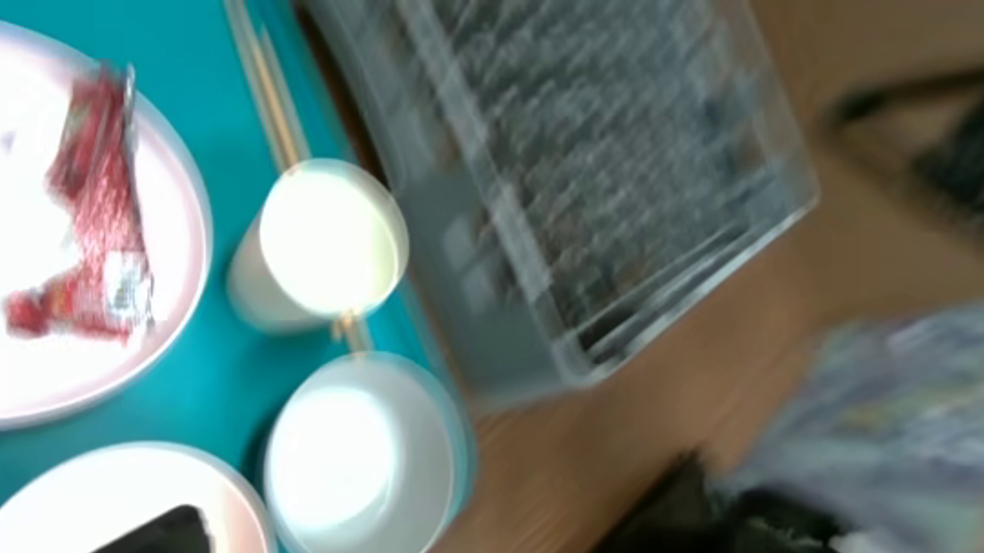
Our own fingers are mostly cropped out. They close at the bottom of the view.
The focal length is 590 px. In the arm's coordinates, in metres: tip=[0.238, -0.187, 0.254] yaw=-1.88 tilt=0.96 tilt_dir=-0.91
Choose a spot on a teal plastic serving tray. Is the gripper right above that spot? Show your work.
Teal plastic serving tray: at (204, 401)
Going straight down, the gripper lands at: (141, 511)
Gap right in the image: about 0.023 m
Gap up in the image: about 0.057 m
Image right, in the arm's axes = (cos(yaw), sin(yaw)) = (cos(-1.88), sin(-1.88)) = (-0.304, -0.953)
Image up, in the arm's axes = (-sin(yaw), cos(yaw)) = (0.953, -0.304)
Move = gap right * image right + gap up * image up = 0.023 * (-0.304, -0.953) + 0.057 * (0.953, -0.304) = (0.047, -0.039) m
New position = tip + move = (0.238, -0.187) + (0.047, -0.039) = (0.285, -0.226) m
Length of the move = sqrt(0.047^2 + (-0.039)^2) = 0.061 m
Lined up (within 0.02 m)? 0.061 >= 0.02, so no
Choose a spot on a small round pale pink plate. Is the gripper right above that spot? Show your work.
Small round pale pink plate: at (119, 484)
Going straight down, the gripper lands at: (141, 511)
Gap right in the image: about -0.015 m
Gap up in the image: about 0.012 m
Image right, in the arm's axes = (cos(yaw), sin(yaw)) = (cos(-1.88), sin(-1.88)) = (-0.304, -0.953)
Image up, in the arm's axes = (-sin(yaw), cos(yaw)) = (0.953, -0.304)
Move = gap right * image right + gap up * image up = -0.015 * (-0.304, -0.953) + 0.012 * (0.953, -0.304) = (0.016, 0.011) m
New position = tip + move = (0.238, -0.187) + (0.016, 0.011) = (0.254, -0.176) m
Length of the move = sqrt(0.016^2 + 0.011^2) = 0.019 m
Lined up (within 0.02 m)? 0.019 < 0.02, so yes
